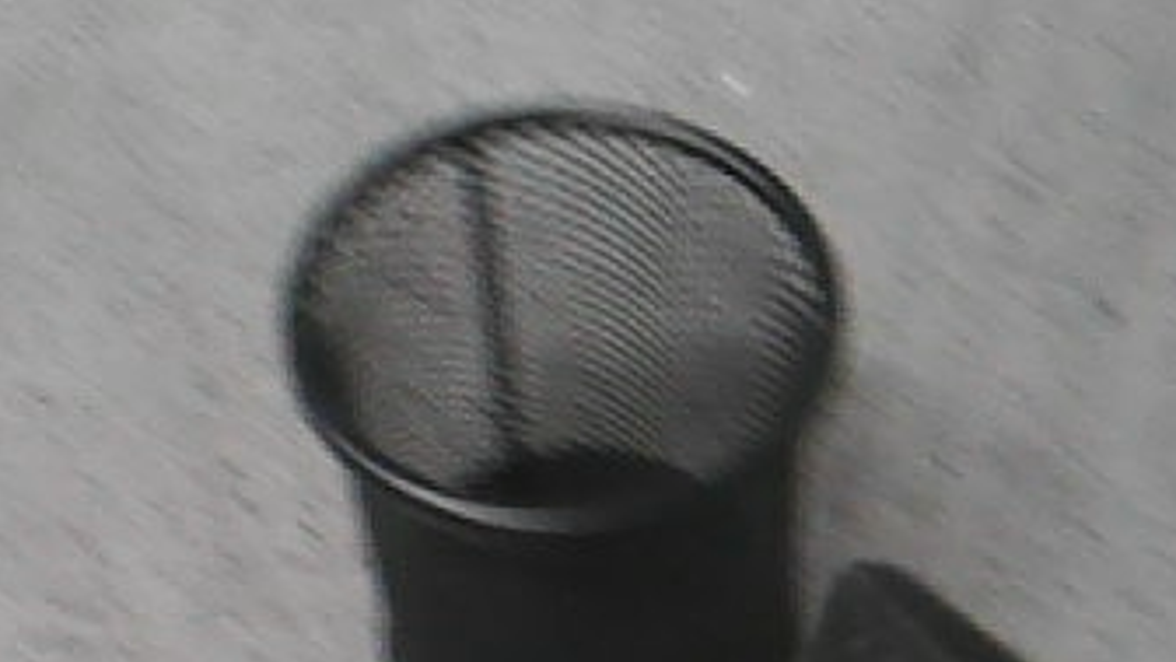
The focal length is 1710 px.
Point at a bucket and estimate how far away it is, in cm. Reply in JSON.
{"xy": [565, 436], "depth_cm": 34.9}
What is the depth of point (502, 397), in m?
0.340
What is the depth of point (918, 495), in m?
0.350
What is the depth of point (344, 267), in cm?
29.2
